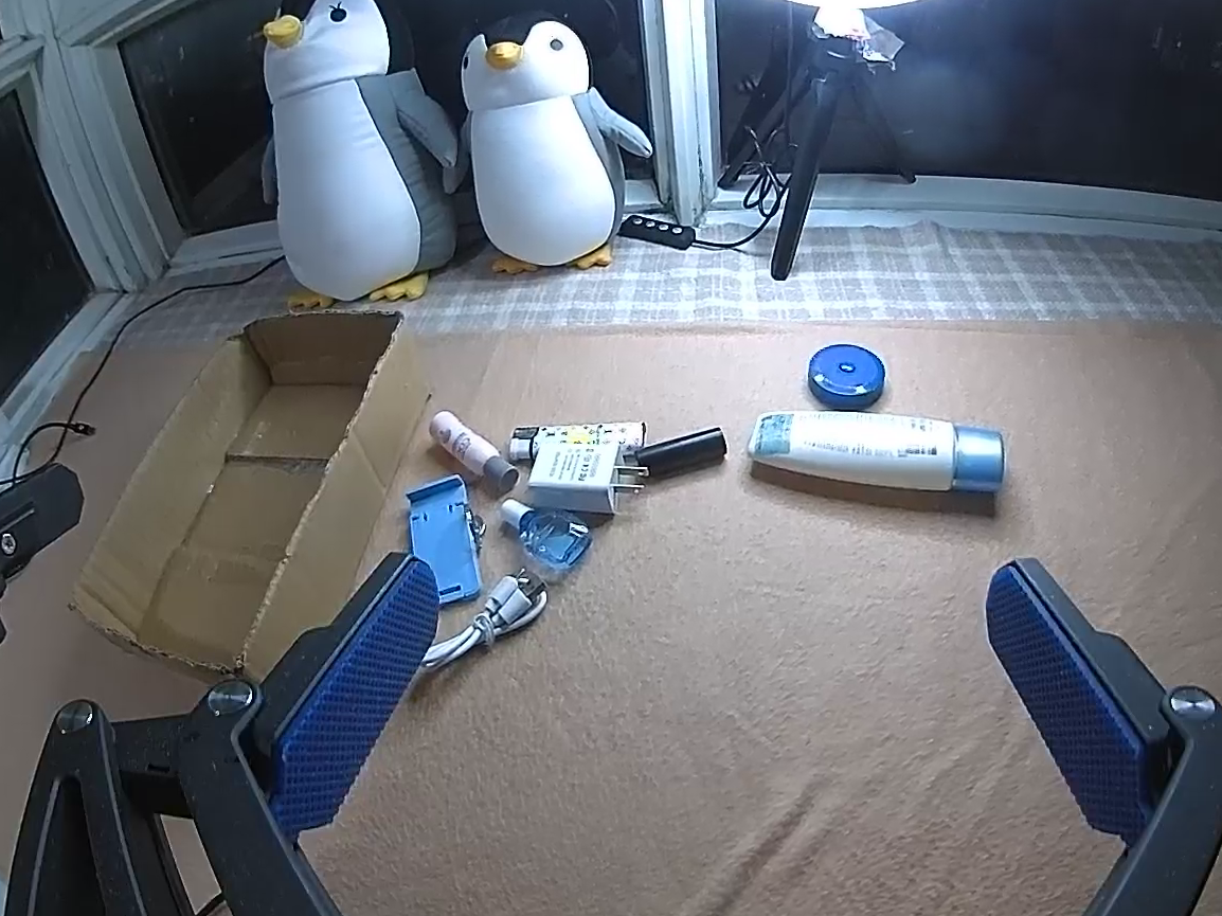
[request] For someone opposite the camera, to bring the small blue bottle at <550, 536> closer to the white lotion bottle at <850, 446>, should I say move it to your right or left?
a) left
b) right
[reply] a) left
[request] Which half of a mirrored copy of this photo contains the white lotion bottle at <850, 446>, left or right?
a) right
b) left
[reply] b) left
